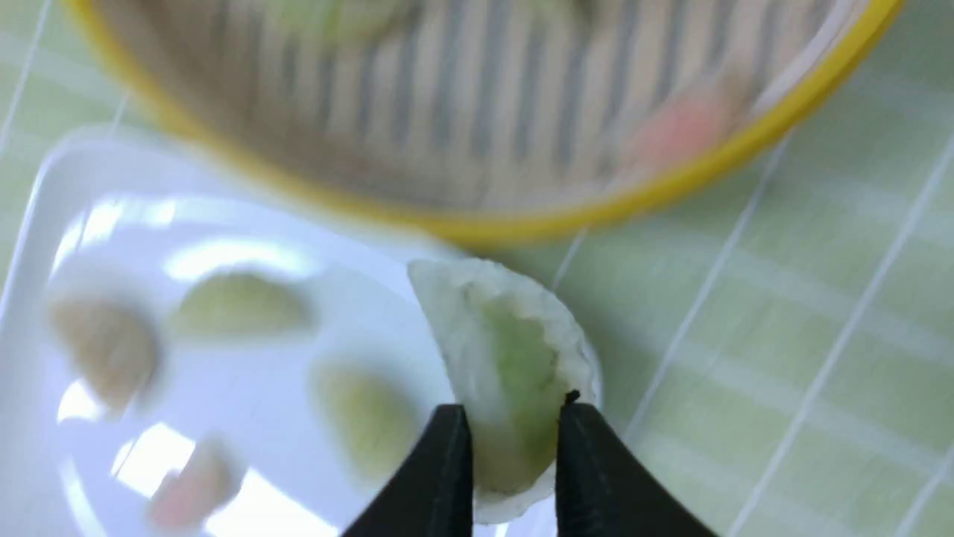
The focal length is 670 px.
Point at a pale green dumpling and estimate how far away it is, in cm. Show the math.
Location: (243, 306)
Opposite edges: (240, 272), (240, 338)
Span in pixels = 338 − 272 = 66 px
Real span ≈ 2.5 cm
Depth = focal length × real span ÷ span in pixels = 670 × 2.5 ÷ 66 = 25.4 cm
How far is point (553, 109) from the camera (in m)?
0.204
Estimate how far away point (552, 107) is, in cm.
20.4
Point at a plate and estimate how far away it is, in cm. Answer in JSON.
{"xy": [144, 222], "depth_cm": 25.6}
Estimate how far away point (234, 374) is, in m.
0.261
